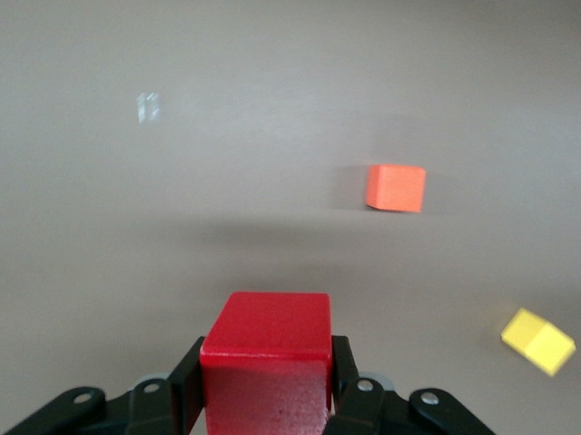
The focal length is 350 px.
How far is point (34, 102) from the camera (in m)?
0.384
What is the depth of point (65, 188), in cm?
40.1
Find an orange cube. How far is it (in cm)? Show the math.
Position in the image: (394, 185)
Edge pixels: (367, 185), (423, 190)
Size in pixels = √((423 − 367)² + (190 − 185)²) = 56 px
Actual size ≈ 6.3 cm
Depth = focal length × actual size ÷ size in pixels = 350 × 6.3 ÷ 56 = 39.4 cm
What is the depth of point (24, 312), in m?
0.421
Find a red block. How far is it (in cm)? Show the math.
Position in the image: (267, 351)
Edge pixels: (201, 363), (331, 363)
Size in pixels = 331 − 201 = 130 px
Actual size ≈ 4.9 cm
Depth = focal length × actual size ÷ size in pixels = 350 × 4.9 ÷ 130 = 13.2 cm
